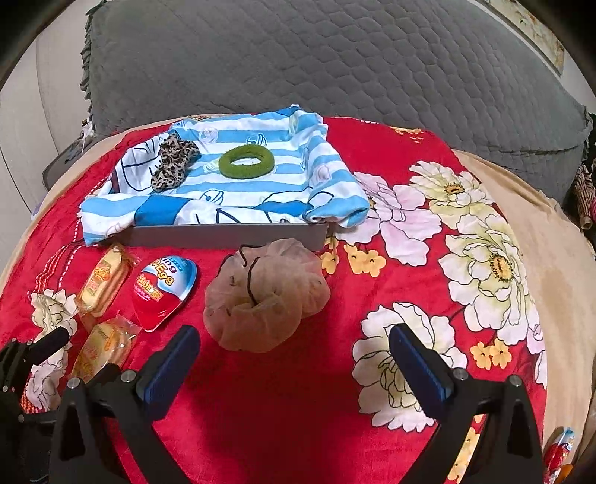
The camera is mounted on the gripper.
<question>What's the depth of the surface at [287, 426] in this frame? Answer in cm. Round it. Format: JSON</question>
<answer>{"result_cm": 13}</answer>
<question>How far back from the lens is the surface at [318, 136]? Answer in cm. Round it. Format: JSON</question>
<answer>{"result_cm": 26}</answer>
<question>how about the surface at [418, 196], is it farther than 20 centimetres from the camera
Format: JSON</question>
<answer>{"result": true}</answer>
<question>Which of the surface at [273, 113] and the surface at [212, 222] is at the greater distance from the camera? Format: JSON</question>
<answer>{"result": "surface at [273, 113]"}</answer>
